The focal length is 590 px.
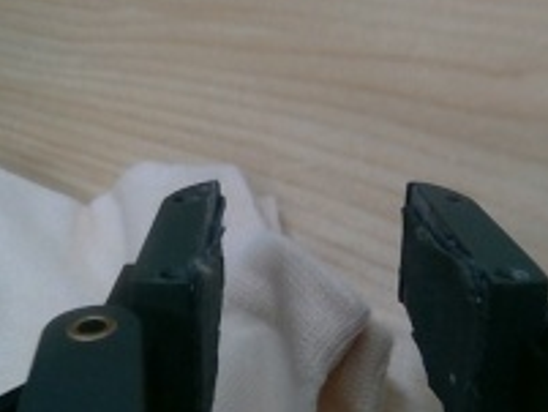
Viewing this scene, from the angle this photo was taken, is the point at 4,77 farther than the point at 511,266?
Yes

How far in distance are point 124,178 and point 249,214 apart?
0.046m

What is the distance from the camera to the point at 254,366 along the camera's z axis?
100mm

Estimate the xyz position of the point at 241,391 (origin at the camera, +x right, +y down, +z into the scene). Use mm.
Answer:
(-5, 31, 99)

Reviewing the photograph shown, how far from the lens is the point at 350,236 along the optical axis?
14.7cm

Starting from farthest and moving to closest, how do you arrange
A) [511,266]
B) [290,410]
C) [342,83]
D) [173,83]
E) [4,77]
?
[4,77]
[173,83]
[342,83]
[290,410]
[511,266]

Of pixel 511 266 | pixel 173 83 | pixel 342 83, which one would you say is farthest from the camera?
pixel 173 83

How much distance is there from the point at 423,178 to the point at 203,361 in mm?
94

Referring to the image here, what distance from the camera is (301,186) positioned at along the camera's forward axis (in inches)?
6.31

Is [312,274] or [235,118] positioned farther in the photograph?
[235,118]

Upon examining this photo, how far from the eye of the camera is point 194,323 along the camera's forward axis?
0.073 metres

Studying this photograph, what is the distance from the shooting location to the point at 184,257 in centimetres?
7.7

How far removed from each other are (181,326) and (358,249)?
79mm

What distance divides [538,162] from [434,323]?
3.05 inches

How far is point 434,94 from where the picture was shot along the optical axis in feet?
0.547

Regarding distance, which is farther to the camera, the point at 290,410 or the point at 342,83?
the point at 342,83

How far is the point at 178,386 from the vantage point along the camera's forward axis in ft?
0.244

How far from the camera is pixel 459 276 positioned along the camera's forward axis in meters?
0.076

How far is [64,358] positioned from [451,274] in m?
0.049

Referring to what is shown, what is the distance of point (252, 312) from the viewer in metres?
0.107

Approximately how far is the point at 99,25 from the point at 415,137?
5.53 inches

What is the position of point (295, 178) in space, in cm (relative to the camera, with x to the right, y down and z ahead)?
(0.6, -0.7, 16.2)

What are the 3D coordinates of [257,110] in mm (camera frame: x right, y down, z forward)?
(-5, -29, 182)
